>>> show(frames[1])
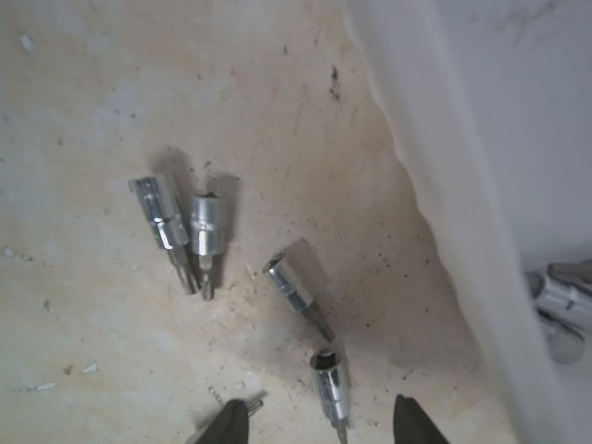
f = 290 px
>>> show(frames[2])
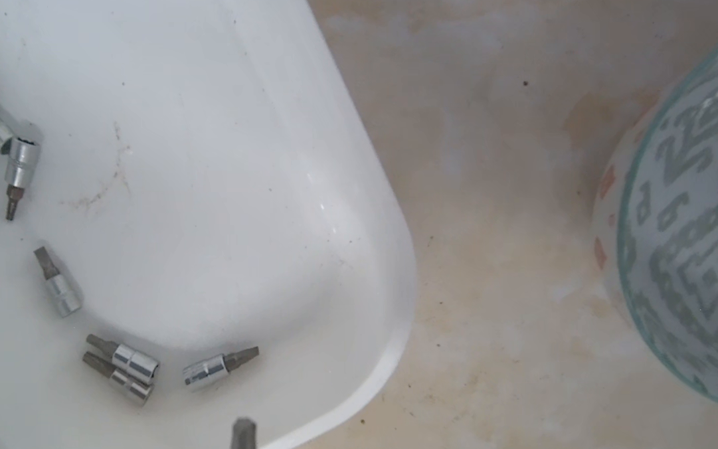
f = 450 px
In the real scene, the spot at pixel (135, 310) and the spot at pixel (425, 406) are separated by 145 mm, point to point.
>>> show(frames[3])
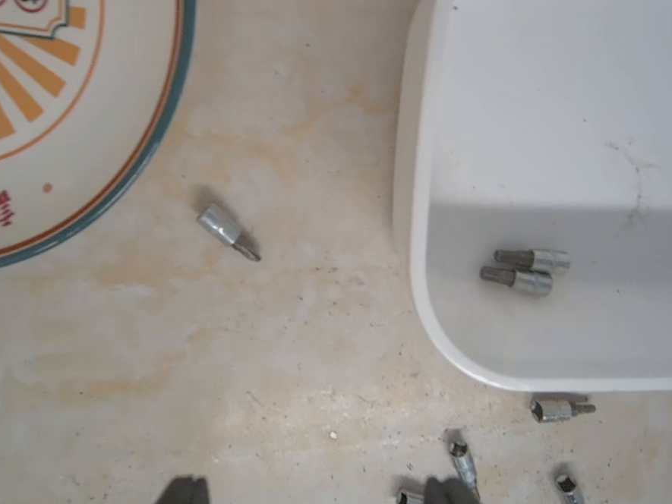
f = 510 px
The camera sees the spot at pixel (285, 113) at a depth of 213 mm.
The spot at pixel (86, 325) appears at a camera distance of 224 mm.
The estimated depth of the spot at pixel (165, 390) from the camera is 240 mm.
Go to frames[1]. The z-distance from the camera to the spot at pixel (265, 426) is 118 mm.
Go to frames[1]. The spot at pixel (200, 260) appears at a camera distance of 102 mm.
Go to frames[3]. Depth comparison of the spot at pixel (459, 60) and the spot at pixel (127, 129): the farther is the spot at pixel (459, 60).
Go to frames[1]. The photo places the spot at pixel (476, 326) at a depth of 96 mm.
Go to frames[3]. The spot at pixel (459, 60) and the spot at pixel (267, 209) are 103 mm apart.
